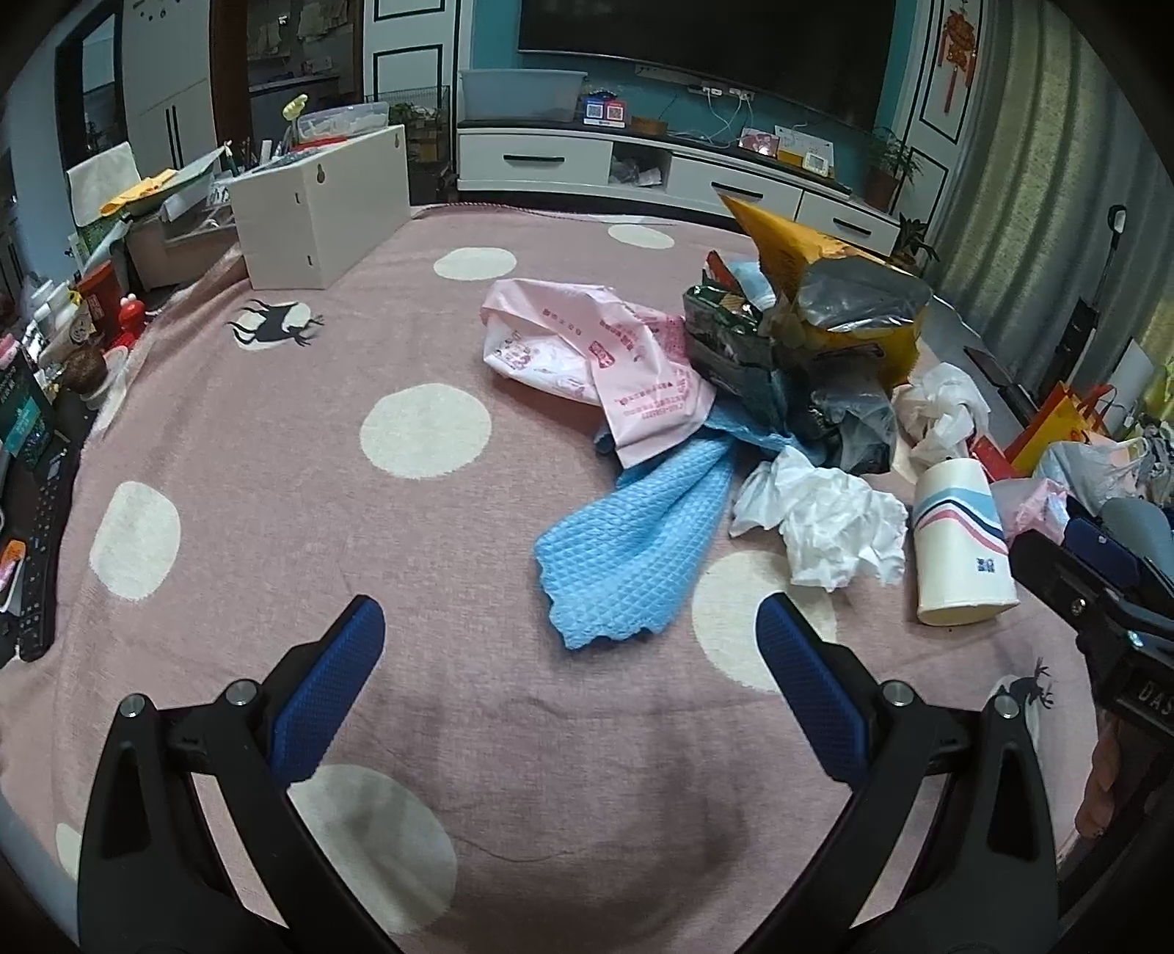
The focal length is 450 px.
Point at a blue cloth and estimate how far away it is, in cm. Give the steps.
Pixel: (639, 536)
Opposite edges: (612, 492), (688, 594)
Size in pixels = √((688 − 612)² + (594 − 492)²) = 127 px
Real size ≈ 5.2 cm
Depth = focal length × real size / size in pixels = 450 × 5.2 / 127 = 18.4 cm
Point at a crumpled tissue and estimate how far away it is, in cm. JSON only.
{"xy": [830, 518], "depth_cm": 16.4}
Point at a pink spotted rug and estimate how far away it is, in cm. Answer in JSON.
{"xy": [294, 456], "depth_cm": 20.7}
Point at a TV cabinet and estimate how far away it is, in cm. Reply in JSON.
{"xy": [661, 173], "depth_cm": 152.4}
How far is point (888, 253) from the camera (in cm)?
163.2
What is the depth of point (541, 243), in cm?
39.7
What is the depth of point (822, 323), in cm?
16.5
